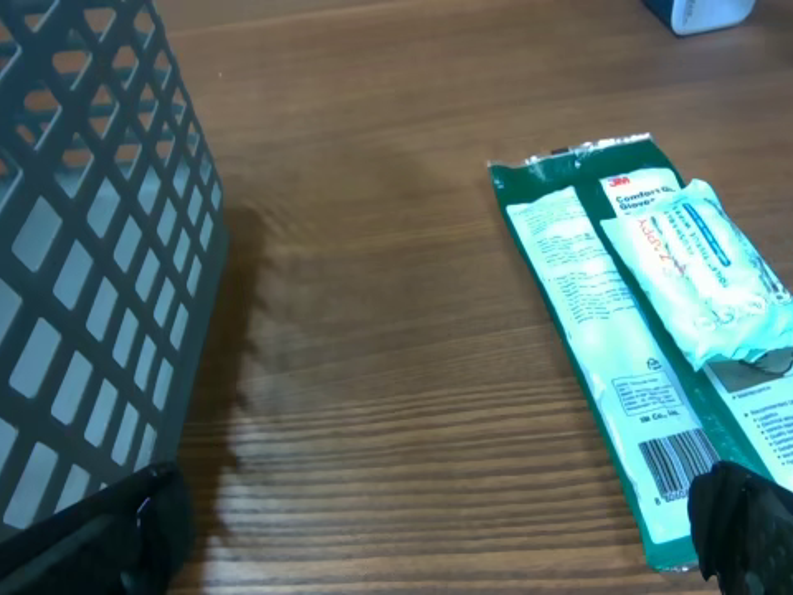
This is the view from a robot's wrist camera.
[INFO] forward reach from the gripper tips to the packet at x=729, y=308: 193 millimeters
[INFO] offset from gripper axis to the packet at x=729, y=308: 155 millimeters to the right, 63 millimeters down
